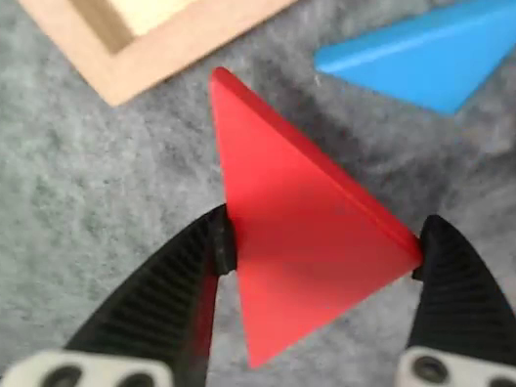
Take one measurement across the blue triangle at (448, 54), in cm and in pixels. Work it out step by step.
True span ≈ 2.2 cm
Endpoints: (433, 9), (464, 102)
Apparent span = √((464 − 433)² + (102 − 9)²) = 98 px
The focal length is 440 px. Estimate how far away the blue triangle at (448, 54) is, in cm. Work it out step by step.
Distance from the camera = focal length × true span ÷ apparent span = 440 × 2.2 ÷ 98 = 9.9 cm
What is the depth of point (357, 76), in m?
0.099
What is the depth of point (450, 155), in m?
0.116
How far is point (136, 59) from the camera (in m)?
0.099
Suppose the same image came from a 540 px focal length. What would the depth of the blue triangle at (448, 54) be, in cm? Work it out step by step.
Distance from the camera = focal length × true span ÷ apparent span = 540 × 2.2 ÷ 98 = 12.1 cm
